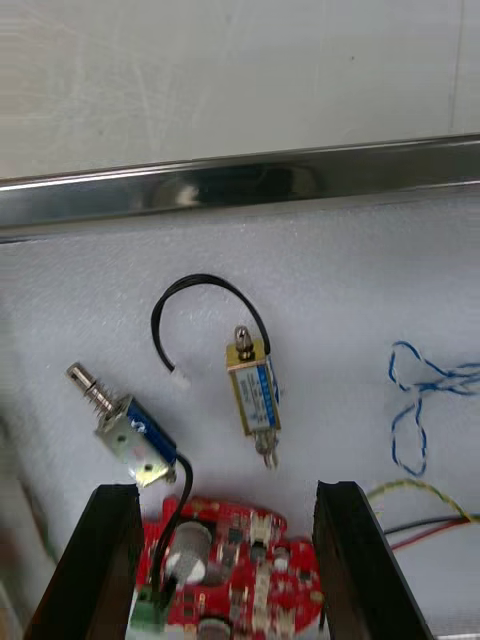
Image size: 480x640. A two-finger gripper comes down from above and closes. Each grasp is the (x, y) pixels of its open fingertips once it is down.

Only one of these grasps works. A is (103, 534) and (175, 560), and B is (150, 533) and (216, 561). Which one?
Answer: B

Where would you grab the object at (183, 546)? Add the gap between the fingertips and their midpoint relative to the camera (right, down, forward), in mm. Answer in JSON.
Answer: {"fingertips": [[140, 543], [238, 546]], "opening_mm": 40, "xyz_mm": [-17, 96, 159]}

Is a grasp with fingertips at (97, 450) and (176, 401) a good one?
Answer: Yes

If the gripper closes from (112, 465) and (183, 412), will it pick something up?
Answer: Yes

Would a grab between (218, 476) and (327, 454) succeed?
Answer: No

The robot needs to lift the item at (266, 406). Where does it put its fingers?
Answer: [[204, 400], [304, 384]]

